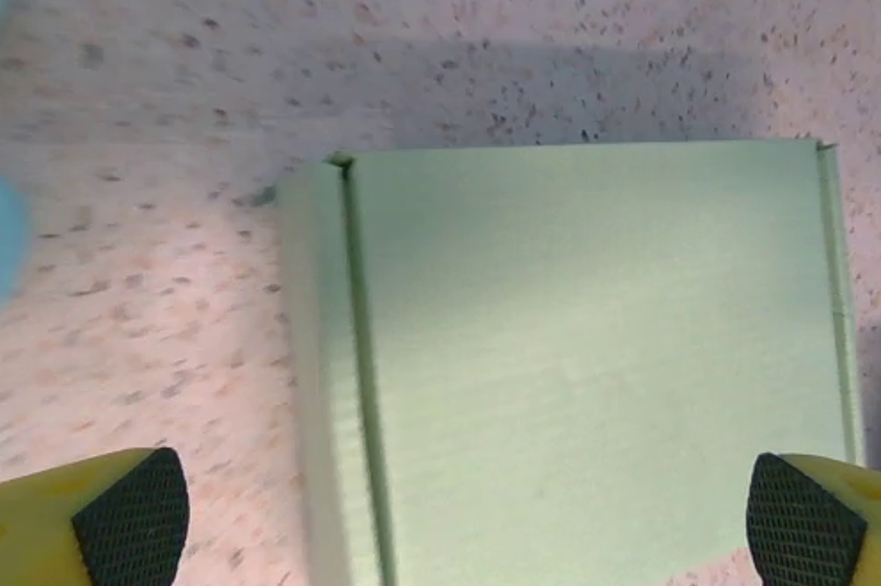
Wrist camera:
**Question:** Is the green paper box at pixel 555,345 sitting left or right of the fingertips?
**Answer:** Easy: right.

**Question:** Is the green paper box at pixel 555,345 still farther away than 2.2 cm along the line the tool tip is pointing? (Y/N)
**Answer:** Y

